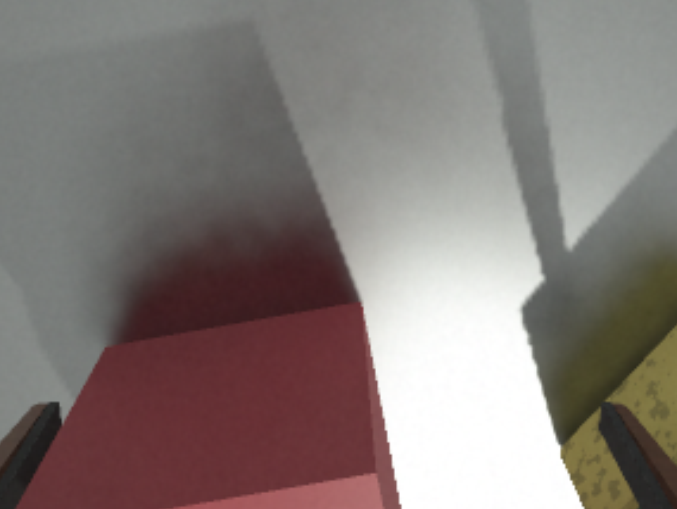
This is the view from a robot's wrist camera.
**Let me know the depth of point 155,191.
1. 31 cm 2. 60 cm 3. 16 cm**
3

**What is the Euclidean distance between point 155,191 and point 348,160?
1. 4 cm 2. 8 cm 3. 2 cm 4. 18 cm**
1

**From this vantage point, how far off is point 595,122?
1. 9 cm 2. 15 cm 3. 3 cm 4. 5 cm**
2

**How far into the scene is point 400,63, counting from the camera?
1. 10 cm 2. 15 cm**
2

